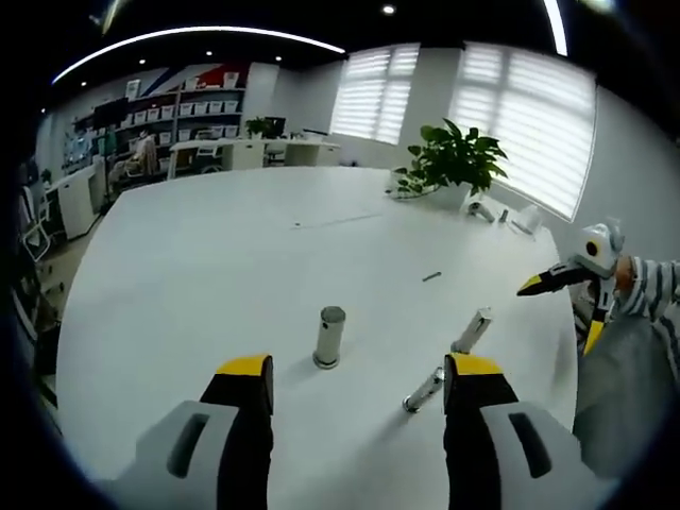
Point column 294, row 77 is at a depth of 385cm.
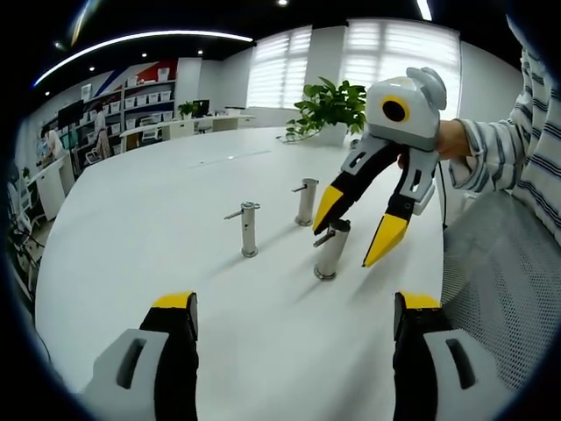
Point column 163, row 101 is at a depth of 315cm.
